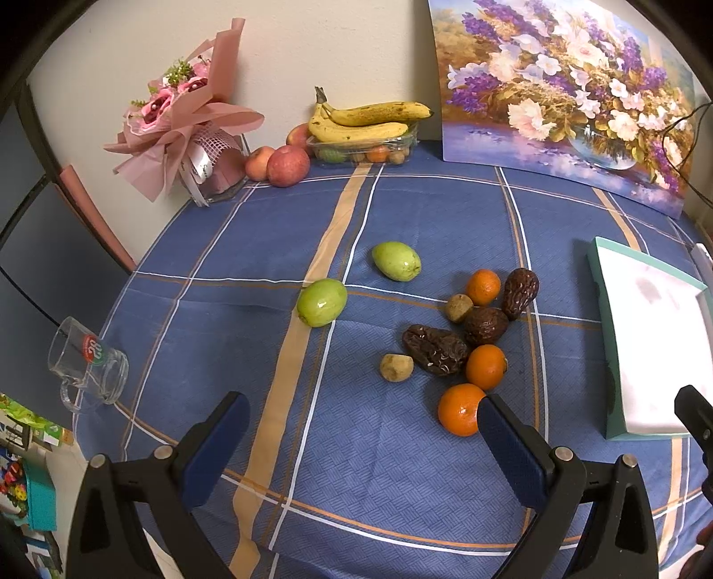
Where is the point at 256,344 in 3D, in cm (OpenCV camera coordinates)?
(-10.5, 3.2, 26.2)

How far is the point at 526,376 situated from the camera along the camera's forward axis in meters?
0.200

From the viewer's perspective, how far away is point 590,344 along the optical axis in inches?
7.81

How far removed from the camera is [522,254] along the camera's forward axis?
267 mm

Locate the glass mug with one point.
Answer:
[89, 370]

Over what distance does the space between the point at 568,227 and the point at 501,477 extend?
1.044ft

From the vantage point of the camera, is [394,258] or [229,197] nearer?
[394,258]

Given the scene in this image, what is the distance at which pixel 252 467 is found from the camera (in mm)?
194

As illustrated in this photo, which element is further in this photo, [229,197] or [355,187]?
[229,197]

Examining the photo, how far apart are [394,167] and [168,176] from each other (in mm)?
377

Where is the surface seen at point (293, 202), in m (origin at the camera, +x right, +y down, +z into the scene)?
(-0.104, -0.171, 0.390)

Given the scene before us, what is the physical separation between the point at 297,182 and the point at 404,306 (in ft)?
1.005

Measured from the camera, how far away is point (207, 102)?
28.9 cm

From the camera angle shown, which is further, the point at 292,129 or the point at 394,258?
the point at 292,129

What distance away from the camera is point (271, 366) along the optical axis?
0.806ft

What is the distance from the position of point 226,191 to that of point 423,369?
0.478 metres

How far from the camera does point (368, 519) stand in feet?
0.531

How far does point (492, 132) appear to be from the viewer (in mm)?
333
